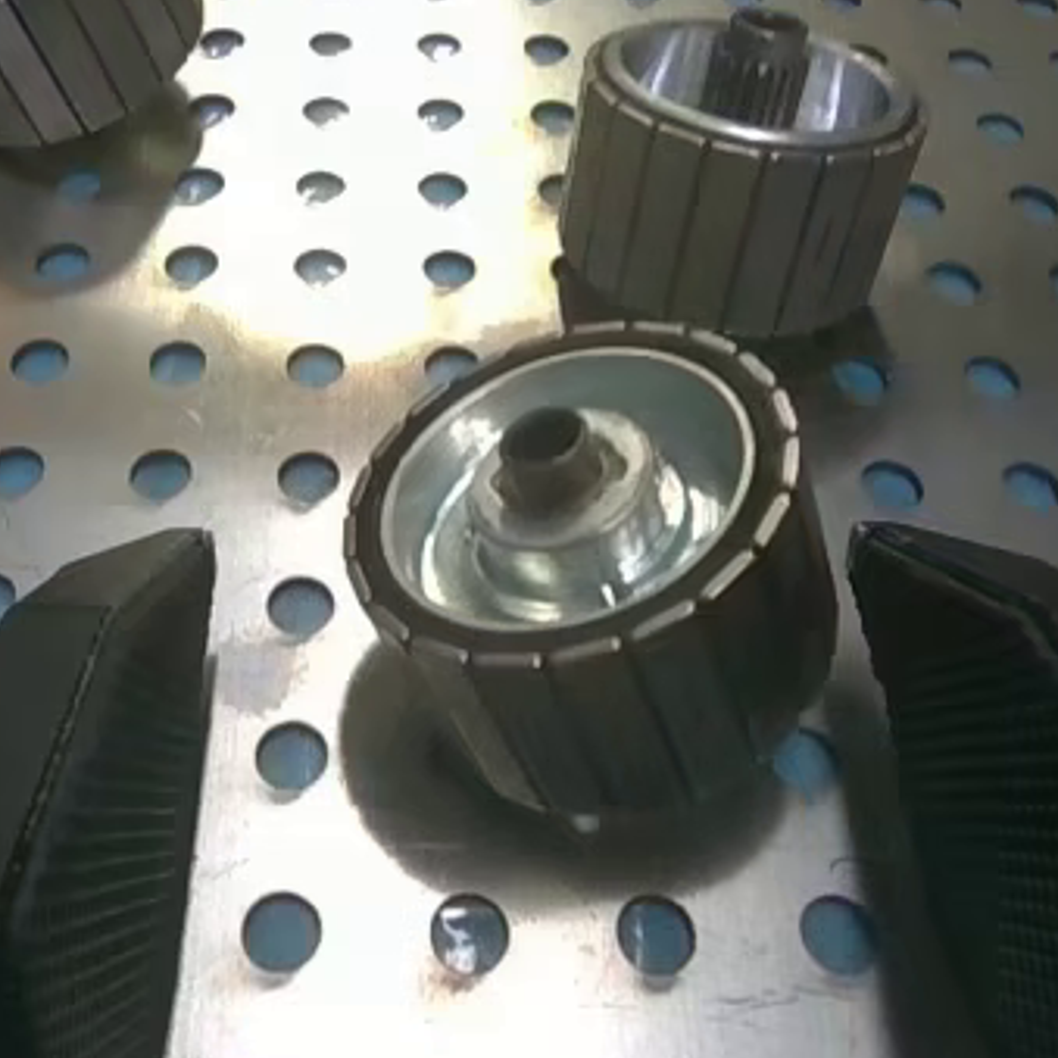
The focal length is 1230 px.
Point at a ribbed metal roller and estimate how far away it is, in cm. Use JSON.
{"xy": [582, 535], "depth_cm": 9.1}
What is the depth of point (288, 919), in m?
0.096
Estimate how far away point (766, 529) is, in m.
0.084
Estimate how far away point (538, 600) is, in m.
0.090
